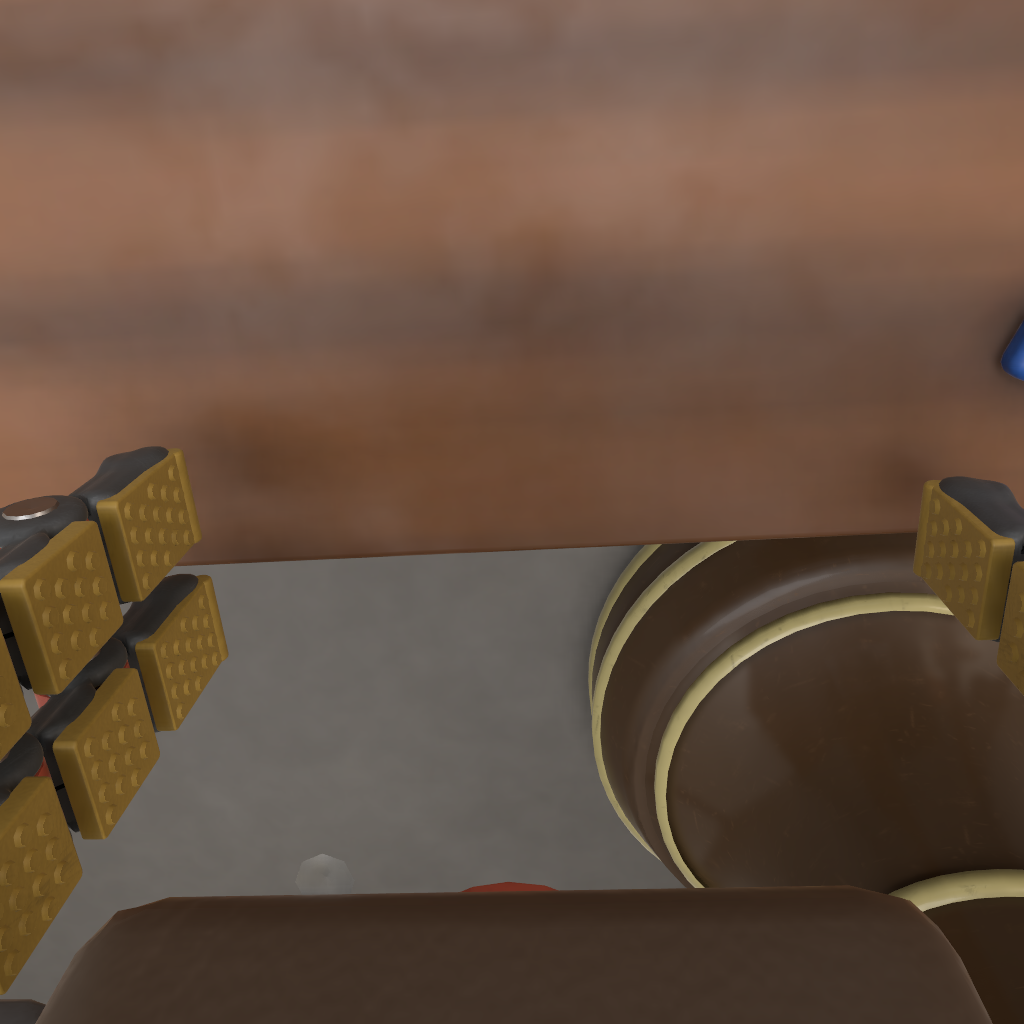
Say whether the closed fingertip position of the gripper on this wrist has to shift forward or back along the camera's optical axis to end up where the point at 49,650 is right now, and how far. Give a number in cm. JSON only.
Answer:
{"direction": "back", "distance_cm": 4.7}

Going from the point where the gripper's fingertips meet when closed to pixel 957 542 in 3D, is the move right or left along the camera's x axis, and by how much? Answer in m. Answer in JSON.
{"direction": "right", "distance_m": 0.066}

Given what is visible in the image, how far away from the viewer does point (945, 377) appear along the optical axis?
0.178m

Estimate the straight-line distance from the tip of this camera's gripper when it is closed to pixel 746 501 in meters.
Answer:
0.048

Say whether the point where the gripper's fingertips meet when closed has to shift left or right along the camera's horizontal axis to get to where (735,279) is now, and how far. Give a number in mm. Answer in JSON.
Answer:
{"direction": "right", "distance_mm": 35}

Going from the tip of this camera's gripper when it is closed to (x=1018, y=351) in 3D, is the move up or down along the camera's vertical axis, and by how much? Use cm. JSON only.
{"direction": "up", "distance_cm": 3.5}

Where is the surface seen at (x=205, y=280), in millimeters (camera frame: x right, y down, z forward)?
(-60, -45, 175)

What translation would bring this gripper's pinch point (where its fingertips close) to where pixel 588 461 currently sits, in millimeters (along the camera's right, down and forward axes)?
(8, -16, 19)

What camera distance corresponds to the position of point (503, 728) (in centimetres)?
114.8

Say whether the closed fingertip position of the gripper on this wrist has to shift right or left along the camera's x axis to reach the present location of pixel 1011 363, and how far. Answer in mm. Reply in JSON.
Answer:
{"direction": "right", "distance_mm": 87}

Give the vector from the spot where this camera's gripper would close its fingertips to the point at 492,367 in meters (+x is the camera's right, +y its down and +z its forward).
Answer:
(-0.012, -0.034, 0.012)

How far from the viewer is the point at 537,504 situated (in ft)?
0.630

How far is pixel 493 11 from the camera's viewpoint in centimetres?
15.5

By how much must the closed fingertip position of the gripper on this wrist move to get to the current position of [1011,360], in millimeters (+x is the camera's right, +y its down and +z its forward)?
(87, -34, 2)

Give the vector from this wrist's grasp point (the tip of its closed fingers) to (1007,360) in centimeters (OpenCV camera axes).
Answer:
(8.7, -3.4, 0.3)

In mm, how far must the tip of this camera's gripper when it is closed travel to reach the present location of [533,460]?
25

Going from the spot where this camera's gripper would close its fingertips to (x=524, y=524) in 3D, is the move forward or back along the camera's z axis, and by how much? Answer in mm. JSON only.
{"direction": "forward", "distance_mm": 25}
